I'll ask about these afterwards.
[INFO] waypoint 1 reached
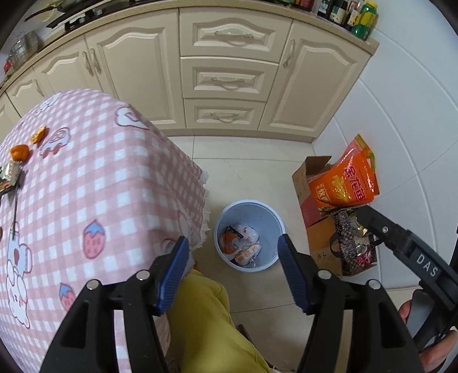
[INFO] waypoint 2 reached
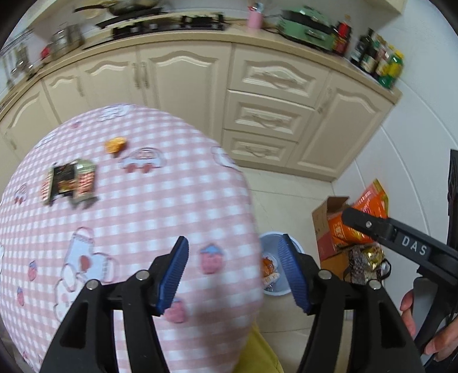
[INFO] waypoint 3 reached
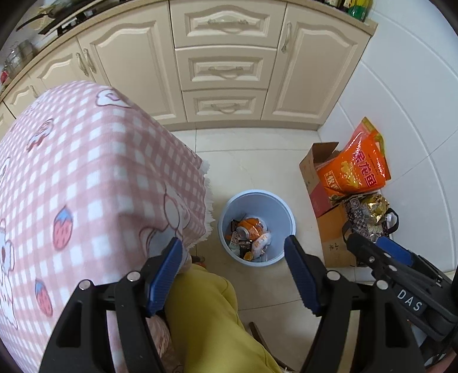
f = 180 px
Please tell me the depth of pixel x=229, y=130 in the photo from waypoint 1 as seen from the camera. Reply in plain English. Pixel x=229, y=130 in the photo from waypoint 1 is at a depth of 40.3 in.
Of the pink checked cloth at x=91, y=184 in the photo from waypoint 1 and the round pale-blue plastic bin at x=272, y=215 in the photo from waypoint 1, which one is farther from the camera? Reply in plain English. Ranking the round pale-blue plastic bin at x=272, y=215 in the photo from waypoint 1 and the pink checked cloth at x=91, y=184 in the photo from waypoint 1 by depth, the farther comes out as the round pale-blue plastic bin.
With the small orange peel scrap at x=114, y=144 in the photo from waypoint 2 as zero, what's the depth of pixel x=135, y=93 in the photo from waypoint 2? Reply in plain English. Pixel x=135, y=93 in the photo from waypoint 2 is farther from the camera than the small orange peel scrap at x=114, y=144 in the photo from waypoint 2 by 19.2 in.
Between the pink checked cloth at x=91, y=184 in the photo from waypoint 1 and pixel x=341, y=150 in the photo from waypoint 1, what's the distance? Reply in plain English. The estimated distance from pixel x=341, y=150 in the photo from waypoint 1 to the pink checked cloth at x=91, y=184 in the photo from waypoint 1 is 40.5 in.
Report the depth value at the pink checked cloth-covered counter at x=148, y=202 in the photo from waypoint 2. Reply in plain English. The pink checked cloth-covered counter at x=148, y=202 in the photo from waypoint 2 has a depth from the camera of 8.0 in.
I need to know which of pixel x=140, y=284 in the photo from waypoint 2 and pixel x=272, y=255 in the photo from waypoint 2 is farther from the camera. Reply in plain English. Between pixel x=272, y=255 in the photo from waypoint 2 and pixel x=140, y=284 in the photo from waypoint 2, the one that lies farther from the camera is pixel x=272, y=255 in the photo from waypoint 2.
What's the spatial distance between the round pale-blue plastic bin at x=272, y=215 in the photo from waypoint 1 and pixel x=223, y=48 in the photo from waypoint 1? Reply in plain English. Pixel x=223, y=48 in the photo from waypoint 1 lies at a distance from the round pale-blue plastic bin at x=272, y=215 in the photo from waypoint 1 of about 26.1 in.
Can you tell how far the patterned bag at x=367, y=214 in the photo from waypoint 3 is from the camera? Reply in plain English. Along the camera's viewing axis, the patterned bag at x=367, y=214 in the photo from waypoint 3 is 20.2 in out.
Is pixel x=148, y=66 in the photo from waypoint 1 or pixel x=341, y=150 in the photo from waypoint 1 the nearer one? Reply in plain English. Of pixel x=148, y=66 in the photo from waypoint 1 and pixel x=341, y=150 in the photo from waypoint 1, the camera is closer to pixel x=148, y=66 in the photo from waypoint 1.
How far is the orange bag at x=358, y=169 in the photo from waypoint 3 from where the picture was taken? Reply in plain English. Looking through the camera, the orange bag at x=358, y=169 in the photo from waypoint 3 is about 24.8 in away.
